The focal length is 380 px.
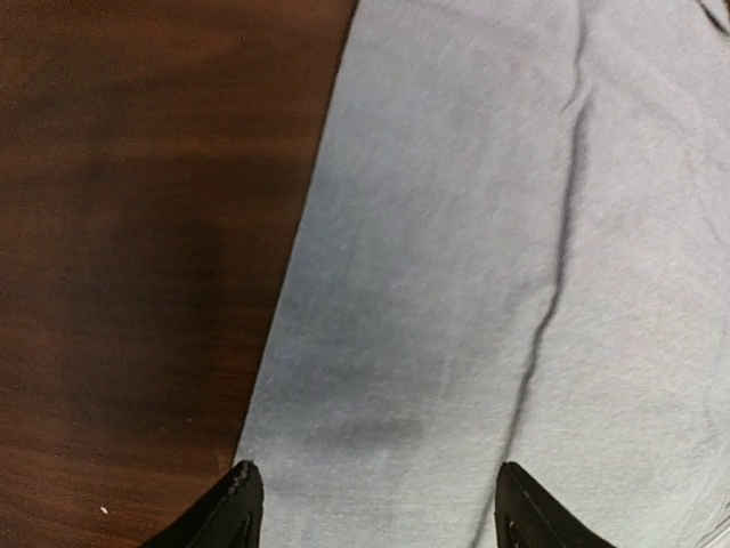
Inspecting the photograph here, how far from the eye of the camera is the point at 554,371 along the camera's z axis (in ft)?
0.461

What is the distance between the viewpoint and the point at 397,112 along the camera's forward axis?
11.5 cm

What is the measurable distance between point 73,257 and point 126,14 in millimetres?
84

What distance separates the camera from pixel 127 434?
10.5 cm

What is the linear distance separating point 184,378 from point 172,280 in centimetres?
3.1

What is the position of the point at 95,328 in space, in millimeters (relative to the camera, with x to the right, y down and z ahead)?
(-89, 14, 100)

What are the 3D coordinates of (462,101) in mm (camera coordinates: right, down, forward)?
(30, -63, 119)

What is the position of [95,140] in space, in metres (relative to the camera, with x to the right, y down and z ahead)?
(-0.088, -0.046, 0.093)

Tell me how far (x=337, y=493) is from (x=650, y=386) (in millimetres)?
162

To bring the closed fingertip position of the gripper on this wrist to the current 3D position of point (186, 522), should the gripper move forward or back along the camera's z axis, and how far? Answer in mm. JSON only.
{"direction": "back", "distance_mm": 33}

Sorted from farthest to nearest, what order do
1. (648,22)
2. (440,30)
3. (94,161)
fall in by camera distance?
(648,22) > (440,30) > (94,161)

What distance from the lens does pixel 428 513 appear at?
0.442ft

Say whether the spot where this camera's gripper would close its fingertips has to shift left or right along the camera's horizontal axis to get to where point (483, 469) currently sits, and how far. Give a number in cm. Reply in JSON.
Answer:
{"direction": "right", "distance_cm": 4.3}

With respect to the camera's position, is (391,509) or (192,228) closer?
(192,228)

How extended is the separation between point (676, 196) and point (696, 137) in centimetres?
4.6

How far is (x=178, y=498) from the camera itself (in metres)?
0.112

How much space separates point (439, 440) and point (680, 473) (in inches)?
8.11

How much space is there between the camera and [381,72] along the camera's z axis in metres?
0.112

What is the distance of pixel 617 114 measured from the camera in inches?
5.35

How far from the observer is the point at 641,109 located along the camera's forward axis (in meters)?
0.140

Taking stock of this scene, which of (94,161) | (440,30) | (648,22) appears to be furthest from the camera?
(648,22)

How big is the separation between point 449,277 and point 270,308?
0.058 metres

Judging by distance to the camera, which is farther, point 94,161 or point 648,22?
point 648,22

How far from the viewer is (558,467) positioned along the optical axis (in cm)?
14.9

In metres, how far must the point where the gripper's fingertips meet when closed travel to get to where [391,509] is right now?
0.051

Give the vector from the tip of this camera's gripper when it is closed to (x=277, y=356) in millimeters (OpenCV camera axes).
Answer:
(-31, -31, 22)
